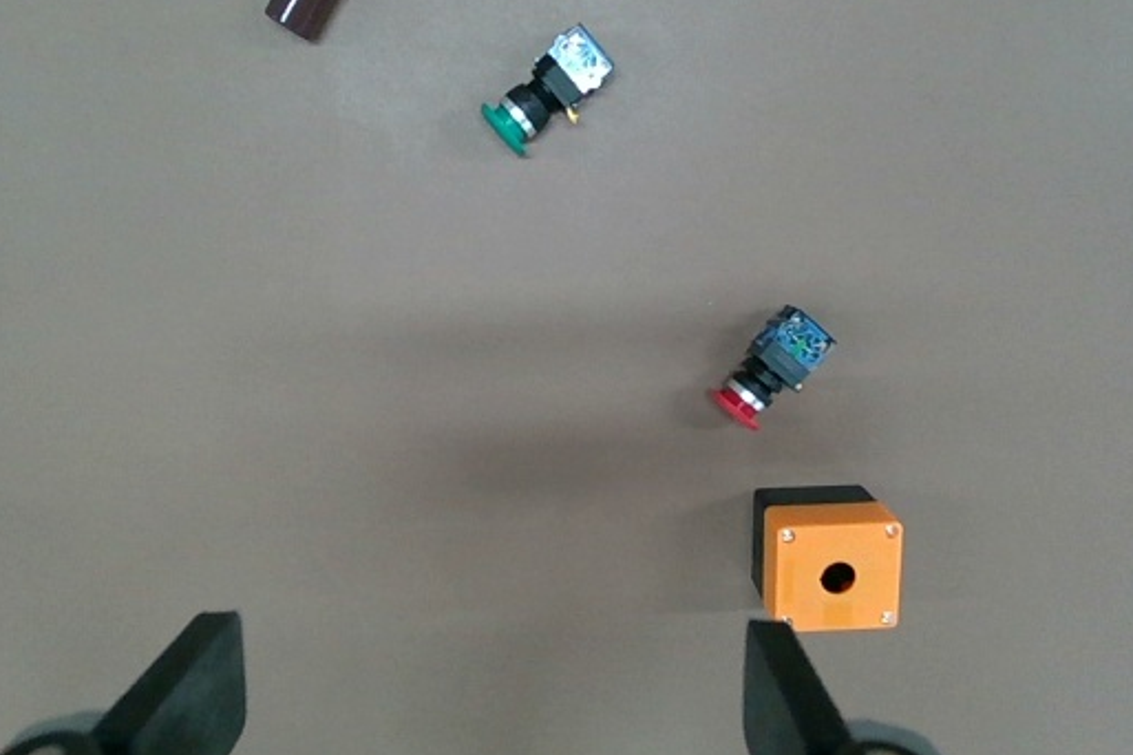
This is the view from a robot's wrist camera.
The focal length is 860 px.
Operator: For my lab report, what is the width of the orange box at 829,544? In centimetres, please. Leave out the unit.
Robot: 9.0
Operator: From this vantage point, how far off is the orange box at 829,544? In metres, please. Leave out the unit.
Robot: 0.521
